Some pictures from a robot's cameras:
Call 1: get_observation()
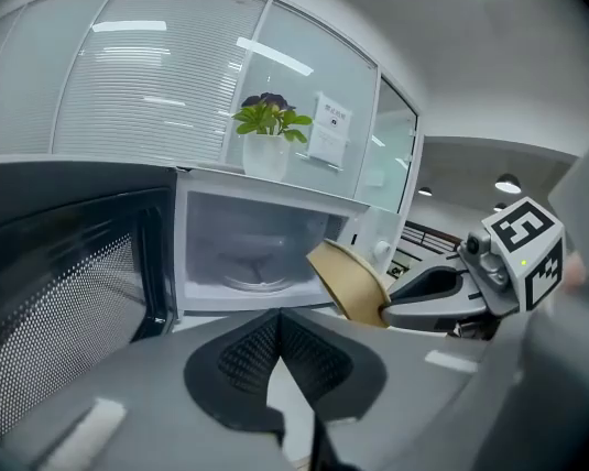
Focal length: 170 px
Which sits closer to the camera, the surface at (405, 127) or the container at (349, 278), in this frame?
container at (349, 278)
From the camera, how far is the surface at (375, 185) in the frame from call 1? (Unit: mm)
1653
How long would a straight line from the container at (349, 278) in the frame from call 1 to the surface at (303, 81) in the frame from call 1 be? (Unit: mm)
1266
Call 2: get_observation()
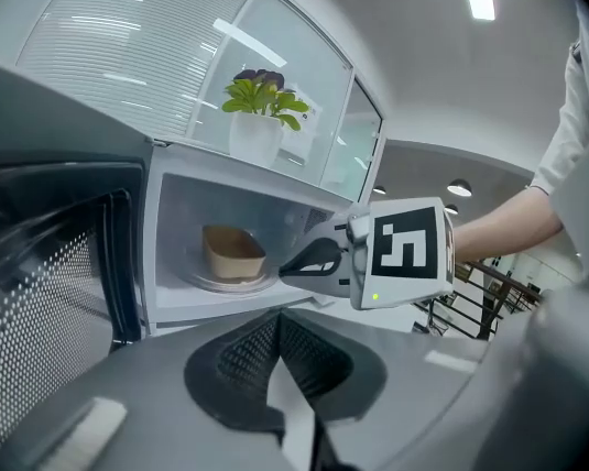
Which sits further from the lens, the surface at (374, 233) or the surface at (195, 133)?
surface at (195, 133)
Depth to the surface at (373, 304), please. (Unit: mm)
120
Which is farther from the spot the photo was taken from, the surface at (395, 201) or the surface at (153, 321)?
surface at (153, 321)
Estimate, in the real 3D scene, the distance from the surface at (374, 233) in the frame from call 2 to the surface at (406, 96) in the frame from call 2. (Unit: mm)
3091
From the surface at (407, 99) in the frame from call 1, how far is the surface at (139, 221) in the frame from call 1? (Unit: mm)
2481
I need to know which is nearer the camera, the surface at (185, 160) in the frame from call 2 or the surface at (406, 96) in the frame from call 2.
surface at (185, 160) in the frame from call 2
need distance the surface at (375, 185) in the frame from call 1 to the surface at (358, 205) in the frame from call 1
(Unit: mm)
1617
